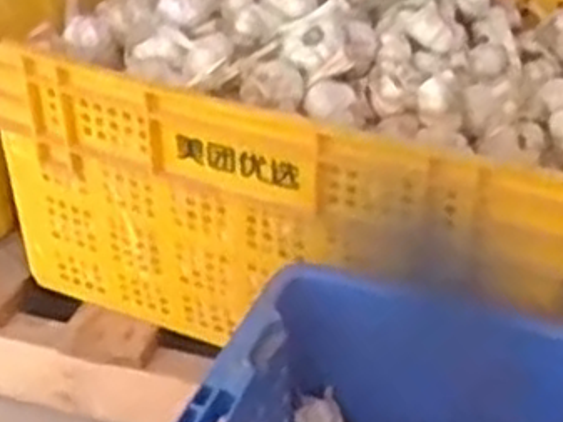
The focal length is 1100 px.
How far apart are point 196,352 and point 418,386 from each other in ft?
0.883

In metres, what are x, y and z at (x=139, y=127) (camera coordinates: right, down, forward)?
(-0.118, -0.069, 0.911)

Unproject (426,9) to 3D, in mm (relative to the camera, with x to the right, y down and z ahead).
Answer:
(131, -183, 1009)

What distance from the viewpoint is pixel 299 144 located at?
0.844 m

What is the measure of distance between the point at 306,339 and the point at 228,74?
0.229m

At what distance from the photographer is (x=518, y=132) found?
89.4 cm

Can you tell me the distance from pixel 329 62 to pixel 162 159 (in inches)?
6.40

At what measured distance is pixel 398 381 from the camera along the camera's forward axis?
898 mm

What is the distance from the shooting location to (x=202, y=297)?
1.031 meters

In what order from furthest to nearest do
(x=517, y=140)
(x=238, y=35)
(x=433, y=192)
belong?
1. (x=238, y=35)
2. (x=517, y=140)
3. (x=433, y=192)

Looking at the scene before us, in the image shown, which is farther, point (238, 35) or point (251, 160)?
point (238, 35)

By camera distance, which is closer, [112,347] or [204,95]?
[204,95]

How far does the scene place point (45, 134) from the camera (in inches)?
37.99

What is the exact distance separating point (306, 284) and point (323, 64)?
192 mm

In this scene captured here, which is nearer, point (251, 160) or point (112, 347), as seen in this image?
point (251, 160)

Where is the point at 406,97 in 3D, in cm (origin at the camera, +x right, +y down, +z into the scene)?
(10.2, -9.2, 90.4)

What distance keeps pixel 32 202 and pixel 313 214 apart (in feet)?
1.012

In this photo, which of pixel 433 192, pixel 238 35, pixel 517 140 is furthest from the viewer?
pixel 238 35

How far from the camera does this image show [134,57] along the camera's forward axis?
3.202 ft

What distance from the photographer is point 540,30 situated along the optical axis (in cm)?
104.0

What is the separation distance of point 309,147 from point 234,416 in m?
0.209

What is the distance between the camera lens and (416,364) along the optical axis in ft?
2.888

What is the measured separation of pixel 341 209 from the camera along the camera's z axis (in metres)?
0.886
